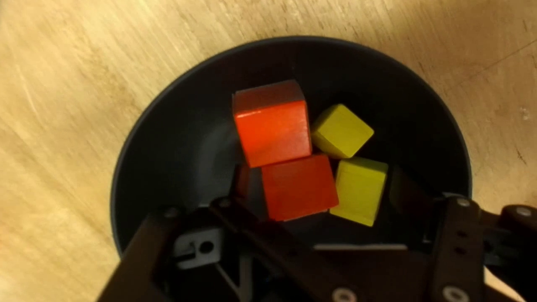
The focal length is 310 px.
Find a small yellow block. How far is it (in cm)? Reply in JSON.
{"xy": [342, 132], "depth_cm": 17.7}
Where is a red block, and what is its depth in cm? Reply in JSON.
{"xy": [299, 185], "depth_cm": 17.3}
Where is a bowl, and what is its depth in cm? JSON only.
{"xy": [181, 152], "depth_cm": 17.3}
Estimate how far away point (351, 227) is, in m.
0.21
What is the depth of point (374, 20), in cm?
18.1
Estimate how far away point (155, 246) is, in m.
0.09
